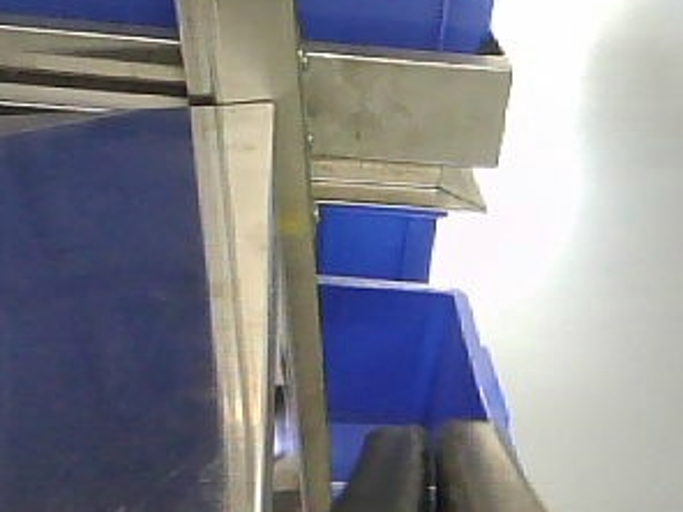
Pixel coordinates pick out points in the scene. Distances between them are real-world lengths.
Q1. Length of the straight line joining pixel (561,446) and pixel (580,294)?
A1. approx. 42.2 centimeters

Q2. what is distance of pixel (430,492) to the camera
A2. approx. 10.2 centimeters

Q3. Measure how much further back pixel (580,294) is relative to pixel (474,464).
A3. approx. 184.9 centimeters

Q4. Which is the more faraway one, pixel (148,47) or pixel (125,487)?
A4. pixel (148,47)

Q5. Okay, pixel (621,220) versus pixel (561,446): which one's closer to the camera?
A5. pixel (561,446)

